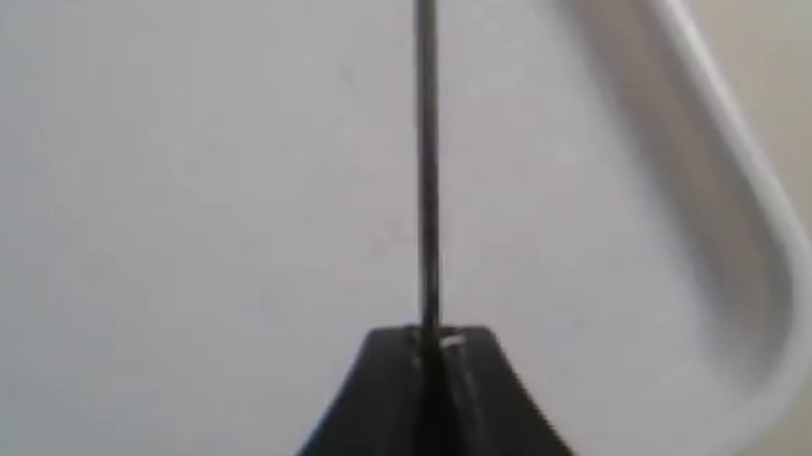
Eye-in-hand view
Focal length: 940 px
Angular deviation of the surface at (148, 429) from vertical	90°
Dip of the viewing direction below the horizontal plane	79°
